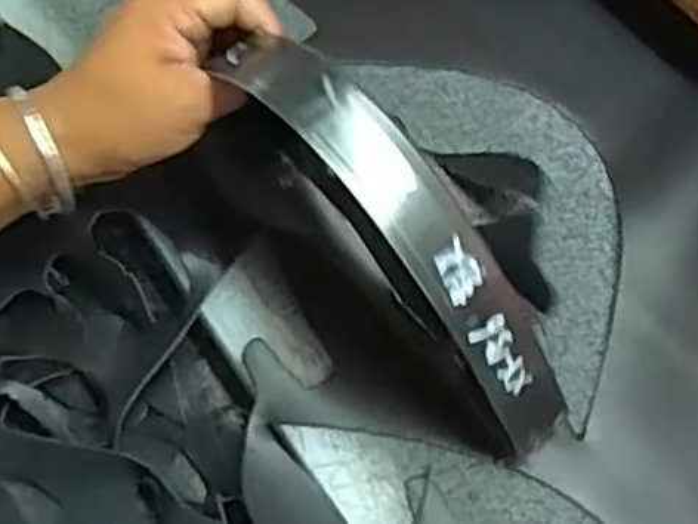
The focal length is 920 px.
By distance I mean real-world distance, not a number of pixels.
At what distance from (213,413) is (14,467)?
0.10 meters

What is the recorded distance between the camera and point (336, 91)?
1.177 feet

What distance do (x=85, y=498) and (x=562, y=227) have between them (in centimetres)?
27.9

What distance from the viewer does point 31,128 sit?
40.9 centimetres

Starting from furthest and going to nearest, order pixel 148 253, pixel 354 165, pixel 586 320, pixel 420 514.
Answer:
1. pixel 148 253
2. pixel 586 320
3. pixel 420 514
4. pixel 354 165

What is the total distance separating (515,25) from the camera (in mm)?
557

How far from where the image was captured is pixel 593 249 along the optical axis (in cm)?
48.6

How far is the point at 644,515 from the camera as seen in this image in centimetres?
42.1

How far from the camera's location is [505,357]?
0.39 meters

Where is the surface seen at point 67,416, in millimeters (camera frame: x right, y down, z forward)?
(-143, 78, 466)

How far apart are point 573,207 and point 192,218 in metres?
0.20

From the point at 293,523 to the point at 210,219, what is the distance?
0.16 metres

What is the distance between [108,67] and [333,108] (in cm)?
10.7

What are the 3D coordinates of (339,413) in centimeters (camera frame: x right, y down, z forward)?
(-0.5, 7.3, 44.5)

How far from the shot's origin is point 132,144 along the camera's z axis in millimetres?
408

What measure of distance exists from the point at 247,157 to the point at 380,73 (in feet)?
0.39

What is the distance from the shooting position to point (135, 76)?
15.38 inches

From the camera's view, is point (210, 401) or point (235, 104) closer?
point (235, 104)

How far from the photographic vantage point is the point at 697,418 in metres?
0.44

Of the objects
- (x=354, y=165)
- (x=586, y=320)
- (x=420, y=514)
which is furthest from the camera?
(x=586, y=320)

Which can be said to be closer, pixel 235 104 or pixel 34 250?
pixel 235 104

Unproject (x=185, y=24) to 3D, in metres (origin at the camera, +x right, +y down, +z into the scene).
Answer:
(-0.072, -0.105, 0.405)

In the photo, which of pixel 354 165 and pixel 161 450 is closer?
pixel 354 165
